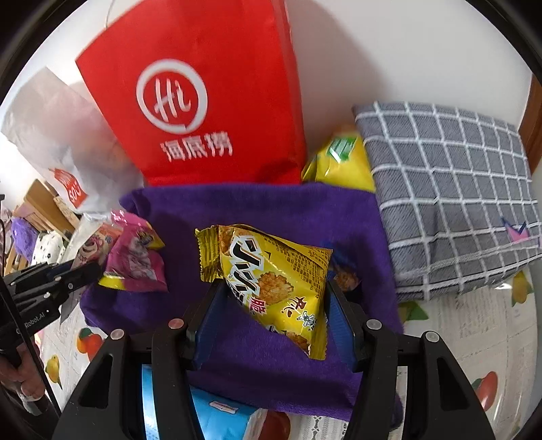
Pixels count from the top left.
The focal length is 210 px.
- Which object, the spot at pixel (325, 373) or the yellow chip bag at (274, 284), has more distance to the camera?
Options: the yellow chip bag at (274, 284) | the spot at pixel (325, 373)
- the spot at pixel (325, 373)
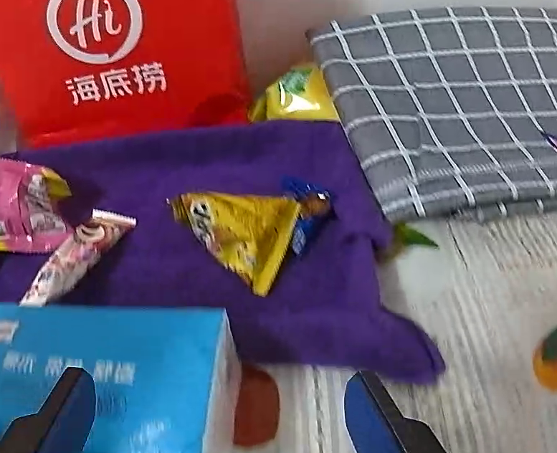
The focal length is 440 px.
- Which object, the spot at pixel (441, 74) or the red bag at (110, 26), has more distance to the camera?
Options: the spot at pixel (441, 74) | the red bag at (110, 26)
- the spot at pixel (441, 74)
